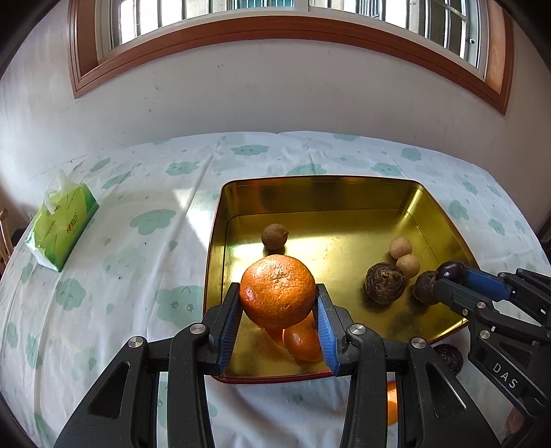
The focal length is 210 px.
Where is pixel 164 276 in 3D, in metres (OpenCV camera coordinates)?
(-0.113, 0.043, 0.187)

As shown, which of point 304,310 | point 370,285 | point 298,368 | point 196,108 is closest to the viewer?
point 304,310

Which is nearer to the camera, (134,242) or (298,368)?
(298,368)

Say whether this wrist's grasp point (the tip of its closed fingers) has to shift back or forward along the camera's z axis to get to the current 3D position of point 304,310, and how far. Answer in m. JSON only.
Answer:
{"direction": "back", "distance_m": 0.030}

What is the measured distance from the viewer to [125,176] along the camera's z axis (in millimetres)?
324

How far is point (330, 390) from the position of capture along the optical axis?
0.400 ft

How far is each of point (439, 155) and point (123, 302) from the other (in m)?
0.671

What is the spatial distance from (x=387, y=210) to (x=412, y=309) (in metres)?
0.136

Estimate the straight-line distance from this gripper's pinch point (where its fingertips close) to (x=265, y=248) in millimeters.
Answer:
86

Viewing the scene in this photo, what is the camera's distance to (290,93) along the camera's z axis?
45.5cm

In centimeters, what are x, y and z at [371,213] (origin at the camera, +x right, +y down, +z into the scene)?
(11.9, -2.6, 24.9)

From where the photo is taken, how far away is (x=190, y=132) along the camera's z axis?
1.743ft

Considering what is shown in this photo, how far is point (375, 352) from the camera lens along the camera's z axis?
0.201 feet

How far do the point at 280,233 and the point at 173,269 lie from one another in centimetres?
11.4

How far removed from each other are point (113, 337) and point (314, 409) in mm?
185

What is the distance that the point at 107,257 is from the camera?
198 mm

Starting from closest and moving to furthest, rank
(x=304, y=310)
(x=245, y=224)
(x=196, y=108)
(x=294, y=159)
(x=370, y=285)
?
(x=304, y=310) < (x=370, y=285) < (x=245, y=224) < (x=294, y=159) < (x=196, y=108)

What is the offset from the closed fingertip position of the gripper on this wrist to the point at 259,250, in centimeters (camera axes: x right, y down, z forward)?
(-1.8, -1.7, 8.1)

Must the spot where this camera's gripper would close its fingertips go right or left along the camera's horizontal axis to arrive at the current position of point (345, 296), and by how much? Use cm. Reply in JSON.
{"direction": "right", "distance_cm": 6.1}

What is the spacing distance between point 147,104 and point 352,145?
0.578 metres

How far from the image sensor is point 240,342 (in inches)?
5.88

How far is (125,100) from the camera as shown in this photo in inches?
16.90

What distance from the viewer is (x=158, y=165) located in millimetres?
337

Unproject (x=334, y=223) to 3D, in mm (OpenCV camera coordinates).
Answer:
(65, -12, 236)

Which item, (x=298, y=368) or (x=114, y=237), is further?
(x=114, y=237)

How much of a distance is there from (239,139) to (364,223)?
11.55 inches

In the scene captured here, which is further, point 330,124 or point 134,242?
point 330,124
